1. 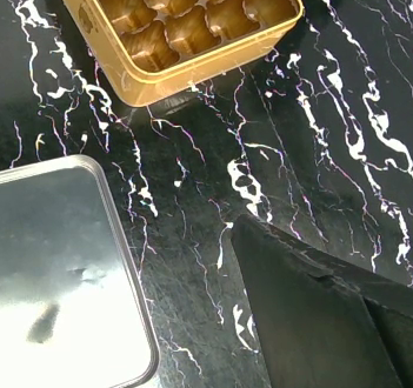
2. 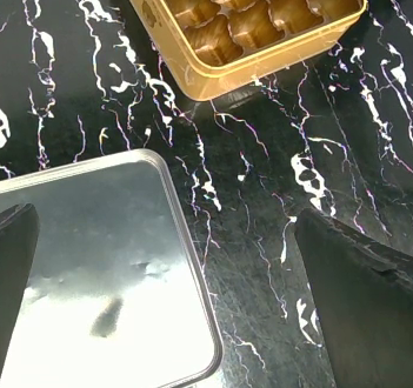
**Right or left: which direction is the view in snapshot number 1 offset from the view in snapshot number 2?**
right

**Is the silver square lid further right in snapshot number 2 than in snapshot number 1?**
yes

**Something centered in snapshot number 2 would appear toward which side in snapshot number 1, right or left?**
left

